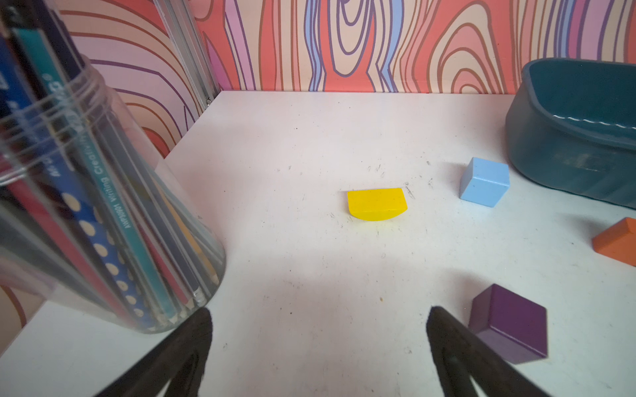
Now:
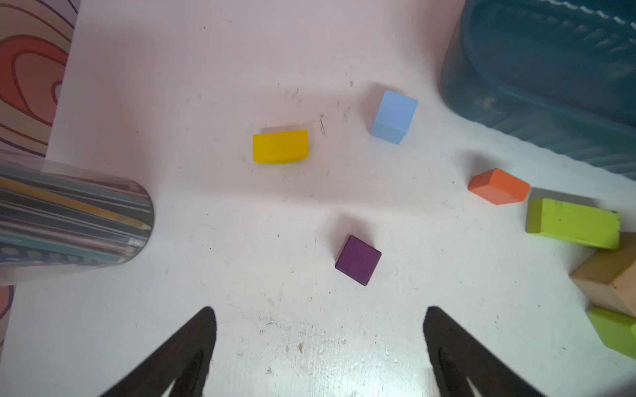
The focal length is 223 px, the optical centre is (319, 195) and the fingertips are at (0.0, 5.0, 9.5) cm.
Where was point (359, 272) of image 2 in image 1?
[527, 335]
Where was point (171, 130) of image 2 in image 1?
[258, 191]
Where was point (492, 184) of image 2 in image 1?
[633, 232]
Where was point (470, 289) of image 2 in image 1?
out of view
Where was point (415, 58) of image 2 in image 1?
[478, 148]
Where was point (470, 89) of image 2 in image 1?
[557, 151]
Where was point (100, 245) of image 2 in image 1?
[173, 280]
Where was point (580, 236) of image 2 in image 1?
out of view
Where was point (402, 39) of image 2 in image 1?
[461, 137]
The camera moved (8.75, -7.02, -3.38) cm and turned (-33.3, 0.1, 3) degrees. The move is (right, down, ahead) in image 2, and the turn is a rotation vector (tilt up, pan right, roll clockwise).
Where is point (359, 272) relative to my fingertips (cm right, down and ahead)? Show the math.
Same point in image 1: (527, 335)
Lens distortion: small
Without the rotation = (527, 335) rotated by (33.3, -0.1, -3) degrees = (500, 181)
Parallax in x = 500 - 359 = 141 px
Pixels from centre = 500 - 319 = 181 px
Depth = (focal length × move right - pixels from centre × move ahead) / parallax = (223 × 8.75 - 181 × (-3.38)) / 141 = (1951.25 - (-611.78)) / 141 = 2563.03 / 141 = 18.2 cm
Right of the camera ≈ 3.3 cm
Down from the camera ≈ 5.9 cm
Offset = (right, down, depth) - fingertips = (3.3, 5.9, 18.2) - (0.0, 5.0, 9.5) = (3.3, 0.9, 8.7) cm
Would the fingertips close on that exact spot? no
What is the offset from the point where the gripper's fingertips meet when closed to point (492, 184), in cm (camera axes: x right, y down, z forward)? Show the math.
Same point in image 1: (633, 232)
Lens distortion: small
Without the rotation = (633, 232) rotated by (33.3, -0.1, -3) degrees = (662, 77)
Parallax in x = 662 - 492 = 170 px
Pixels from centre = 662 - 319 = 343 px
Depth = (focal length × move right - pixels from centre × move ahead) / parallax = (223 × 8.75 - 343 × (-3.38)) / 170 = (1951.25 - (-1159.34)) / 170 = 3110.59 / 170 = 18.3 cm
Right of the camera = (x - centre x) × depth / focal length = (492 - 319) × 18.3 / 223 = 14.2 cm
Down from the camera = (y - centre y) × depth / focal length = (184 - 195) × 18.3 / 223 = -0.9 cm
Offset = (right, down, depth) - fingertips = (14.2, -0.9, 18.3) - (0.0, 5.0, 9.5) = (14.2, -5.9, 8.8) cm
Would the fingertips close on that exact spot? no
